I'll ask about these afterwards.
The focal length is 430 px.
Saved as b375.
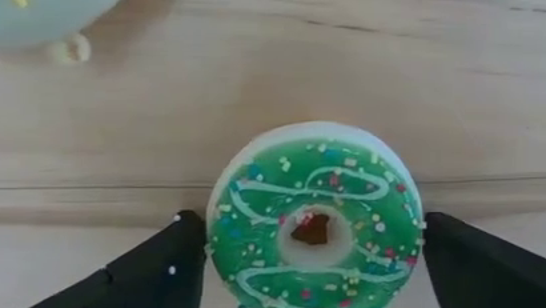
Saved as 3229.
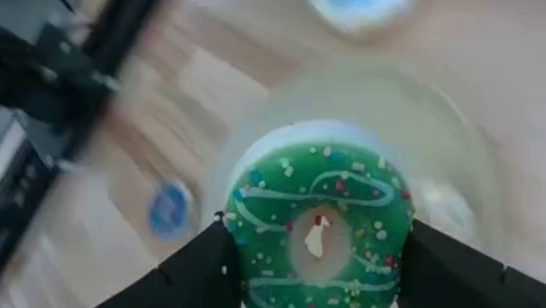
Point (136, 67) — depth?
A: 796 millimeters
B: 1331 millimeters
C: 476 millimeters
C
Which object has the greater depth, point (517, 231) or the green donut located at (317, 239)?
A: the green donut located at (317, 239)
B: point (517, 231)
B
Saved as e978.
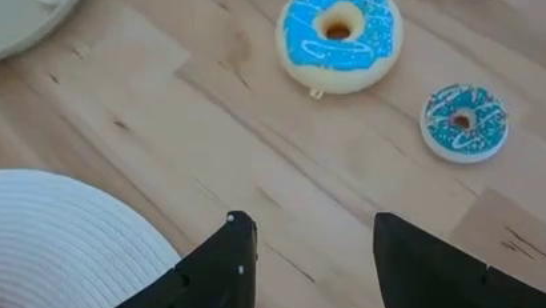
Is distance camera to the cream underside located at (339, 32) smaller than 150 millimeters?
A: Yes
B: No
B
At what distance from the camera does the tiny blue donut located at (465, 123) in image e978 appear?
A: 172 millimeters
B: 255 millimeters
B
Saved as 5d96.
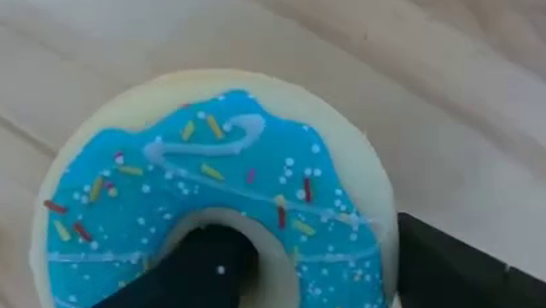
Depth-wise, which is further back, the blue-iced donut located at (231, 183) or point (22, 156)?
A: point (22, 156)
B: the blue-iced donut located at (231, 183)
A
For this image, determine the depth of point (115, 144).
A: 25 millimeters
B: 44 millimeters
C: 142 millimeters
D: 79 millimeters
D
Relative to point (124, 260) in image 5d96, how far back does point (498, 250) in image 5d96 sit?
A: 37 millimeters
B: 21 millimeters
A
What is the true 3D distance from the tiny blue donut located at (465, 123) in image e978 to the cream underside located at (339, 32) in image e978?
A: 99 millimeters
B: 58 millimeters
A
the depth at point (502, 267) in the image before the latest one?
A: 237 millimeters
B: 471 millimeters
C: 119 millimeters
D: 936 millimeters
A
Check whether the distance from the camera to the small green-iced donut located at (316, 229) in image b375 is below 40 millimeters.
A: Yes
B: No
B
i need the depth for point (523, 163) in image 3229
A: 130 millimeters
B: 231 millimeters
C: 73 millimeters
B
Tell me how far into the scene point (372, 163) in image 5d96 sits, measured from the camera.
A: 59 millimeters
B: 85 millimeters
B
